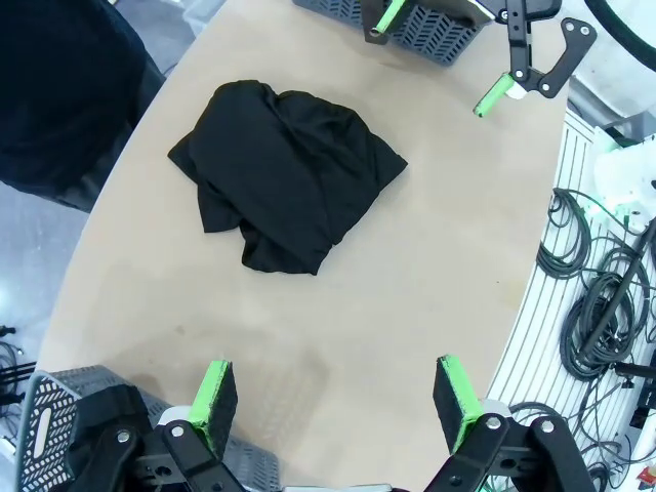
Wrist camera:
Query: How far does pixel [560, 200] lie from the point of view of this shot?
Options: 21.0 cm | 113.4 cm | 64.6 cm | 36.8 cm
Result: 64.6 cm
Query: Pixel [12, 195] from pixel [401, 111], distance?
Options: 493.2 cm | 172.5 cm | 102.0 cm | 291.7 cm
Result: 172.5 cm
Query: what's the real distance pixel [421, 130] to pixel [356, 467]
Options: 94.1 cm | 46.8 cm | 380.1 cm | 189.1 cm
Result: 46.8 cm
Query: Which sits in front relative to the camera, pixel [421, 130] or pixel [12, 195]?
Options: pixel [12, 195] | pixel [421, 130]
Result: pixel [421, 130]
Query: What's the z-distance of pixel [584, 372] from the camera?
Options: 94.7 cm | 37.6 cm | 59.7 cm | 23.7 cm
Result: 59.7 cm
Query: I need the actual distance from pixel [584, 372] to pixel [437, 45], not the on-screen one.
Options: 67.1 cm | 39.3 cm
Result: 67.1 cm
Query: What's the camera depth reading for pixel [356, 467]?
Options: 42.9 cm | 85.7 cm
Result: 42.9 cm
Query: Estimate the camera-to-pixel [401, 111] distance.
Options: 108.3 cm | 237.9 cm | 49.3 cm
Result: 49.3 cm
